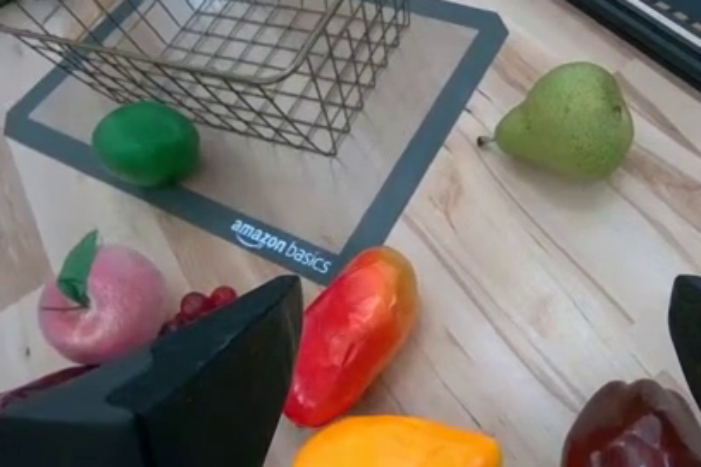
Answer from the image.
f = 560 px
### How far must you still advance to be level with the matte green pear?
26.6cm

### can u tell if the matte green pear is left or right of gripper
Right

